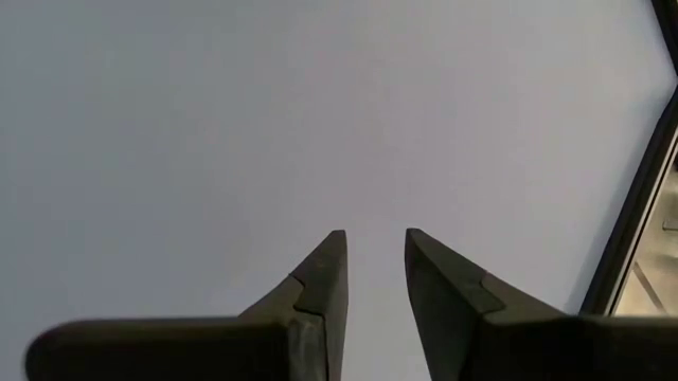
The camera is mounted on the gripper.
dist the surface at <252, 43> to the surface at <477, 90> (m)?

0.166

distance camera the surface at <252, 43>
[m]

0.167

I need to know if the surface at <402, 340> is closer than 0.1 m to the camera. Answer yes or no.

No

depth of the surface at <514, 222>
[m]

0.275

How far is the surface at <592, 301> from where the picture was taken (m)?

0.326

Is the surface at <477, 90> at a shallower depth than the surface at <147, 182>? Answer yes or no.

No

